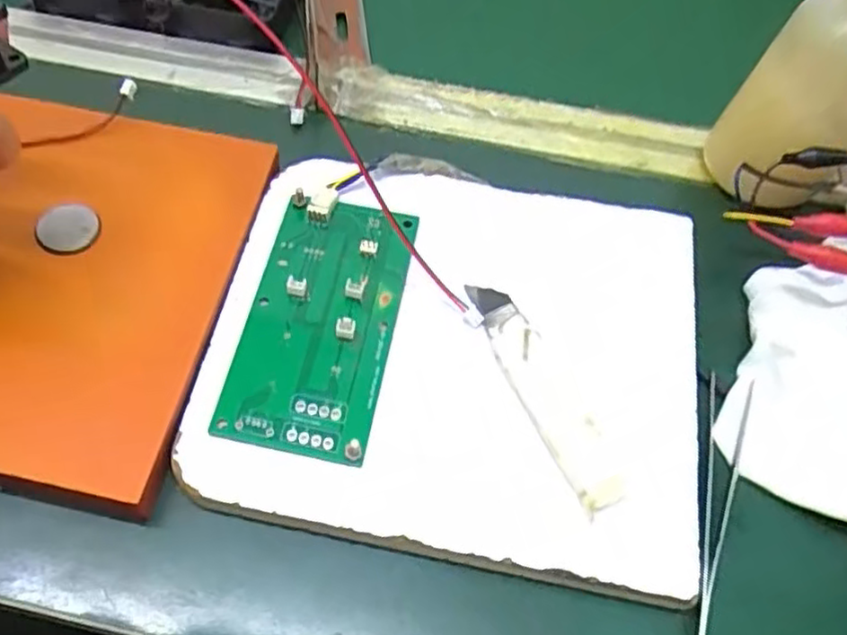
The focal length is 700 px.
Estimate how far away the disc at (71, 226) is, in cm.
32.7
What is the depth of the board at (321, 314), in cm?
31.3
